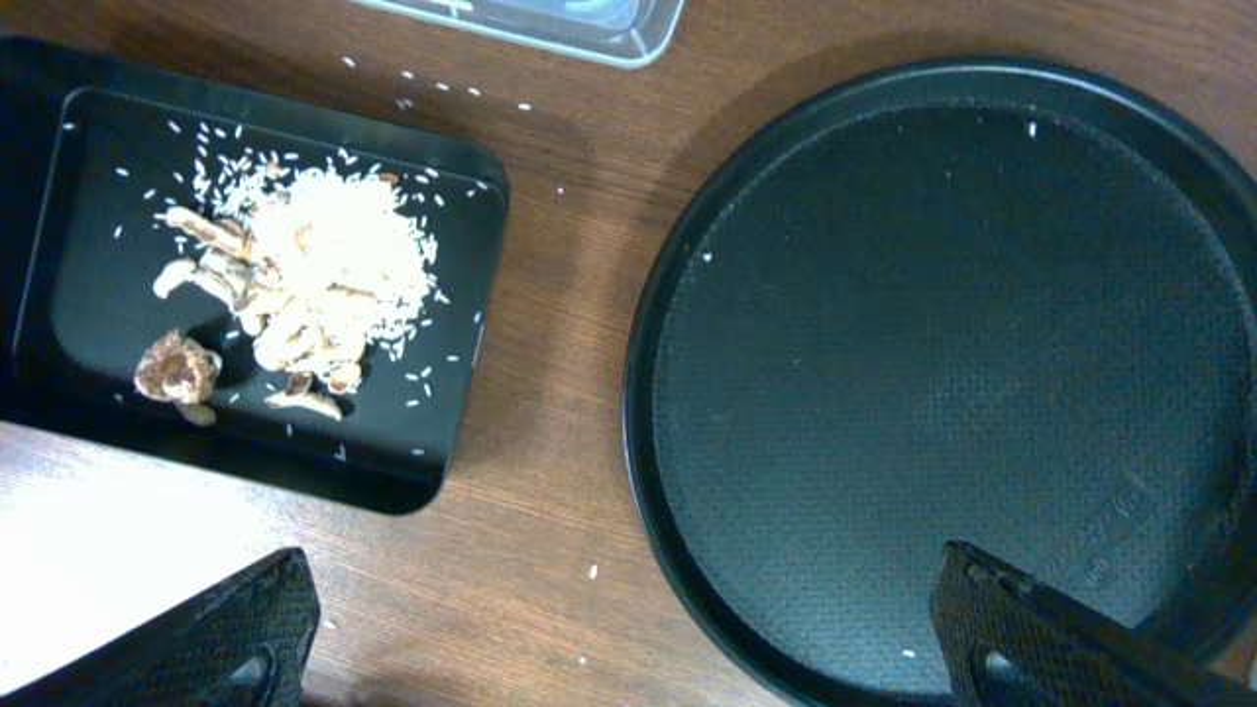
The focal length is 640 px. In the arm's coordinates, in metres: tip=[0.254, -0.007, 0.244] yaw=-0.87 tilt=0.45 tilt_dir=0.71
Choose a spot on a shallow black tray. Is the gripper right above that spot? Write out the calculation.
Shallow black tray: at (89, 107)
Going straight down, the gripper lands at: (629, 416)
Gap right in the picture: about -0.299 m
Gap up in the picture: about 0.166 m
Picture right, in the arm's axes = (cos(yaw), sin(yaw)) = (cos(-0.87), sin(-0.87)) = (0.645, -0.764)
Picture up, in the arm's axes = (-sin(yaw), cos(yaw)) = (0.764, 0.645)
Move = gap right * picture right + gap up * picture up = -0.299 * (0.645, -0.764) + 0.166 * (0.764, 0.645) = (-0.066, 0.336) m
New position = tip + move = (0.254, -0.007) + (-0.066, 0.336) = (0.188, 0.329) m
Distance to move = sqrt((-0.066)^2 + 0.336^2) = 0.342 m
Lined up (within 0.02 m)? 0.342 >= 0.02, so no
